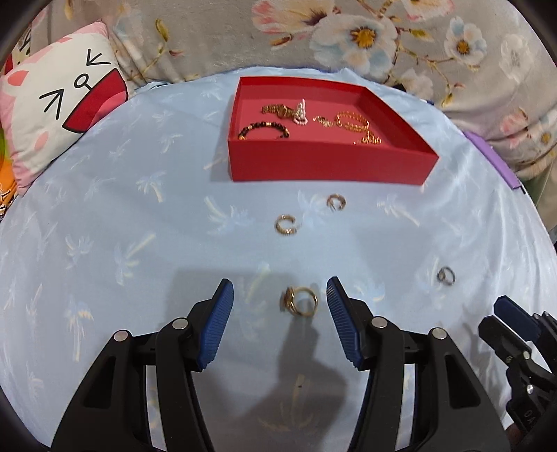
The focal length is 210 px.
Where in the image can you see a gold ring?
(300, 301)

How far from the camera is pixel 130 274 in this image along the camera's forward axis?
138 millimetres

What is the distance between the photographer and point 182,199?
0.19 m

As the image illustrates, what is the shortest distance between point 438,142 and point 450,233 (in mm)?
272

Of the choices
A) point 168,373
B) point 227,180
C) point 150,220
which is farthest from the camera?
point 227,180

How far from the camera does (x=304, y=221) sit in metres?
0.18

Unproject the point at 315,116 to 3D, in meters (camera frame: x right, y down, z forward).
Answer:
(0.060, -0.179, 0.315)

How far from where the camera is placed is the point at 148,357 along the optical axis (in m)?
0.06

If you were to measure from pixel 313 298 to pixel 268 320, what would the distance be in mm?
34

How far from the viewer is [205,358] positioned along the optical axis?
0.07m

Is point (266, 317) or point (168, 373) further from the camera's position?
point (266, 317)

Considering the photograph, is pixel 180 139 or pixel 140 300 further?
pixel 180 139

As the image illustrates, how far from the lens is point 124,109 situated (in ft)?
1.02

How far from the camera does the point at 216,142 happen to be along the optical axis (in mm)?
253

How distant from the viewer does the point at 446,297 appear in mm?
142

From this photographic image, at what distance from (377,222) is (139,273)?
8.46 inches

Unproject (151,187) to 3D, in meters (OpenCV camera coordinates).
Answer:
(-0.137, -0.041, 0.198)

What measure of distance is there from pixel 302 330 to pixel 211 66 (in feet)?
1.89

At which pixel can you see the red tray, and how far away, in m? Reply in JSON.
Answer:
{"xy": [327, 163], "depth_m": 0.200}
